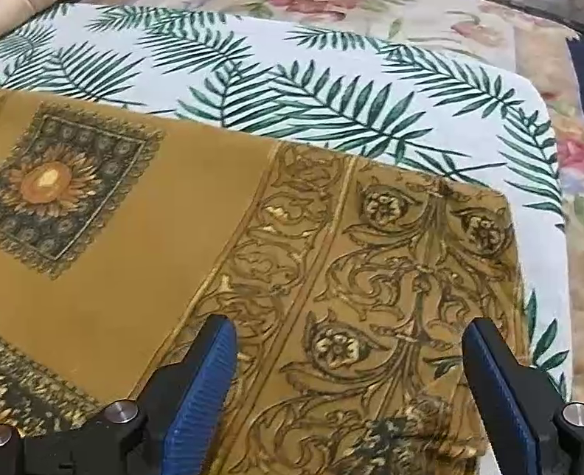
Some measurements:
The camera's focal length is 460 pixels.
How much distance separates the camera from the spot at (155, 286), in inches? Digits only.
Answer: 7.0
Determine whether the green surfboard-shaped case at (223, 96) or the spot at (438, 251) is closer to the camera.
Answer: not in view
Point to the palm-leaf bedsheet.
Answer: (303, 87)
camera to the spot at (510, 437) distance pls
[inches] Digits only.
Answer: 3.0
